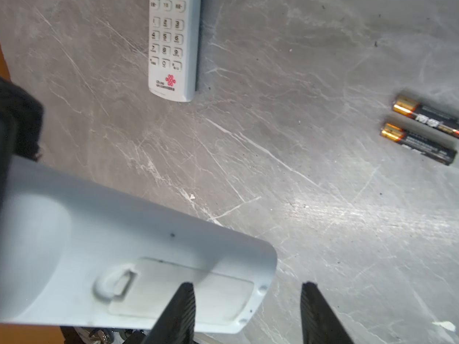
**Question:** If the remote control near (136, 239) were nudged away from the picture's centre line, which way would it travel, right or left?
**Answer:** left

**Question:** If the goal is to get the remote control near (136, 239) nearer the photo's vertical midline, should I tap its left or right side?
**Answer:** left

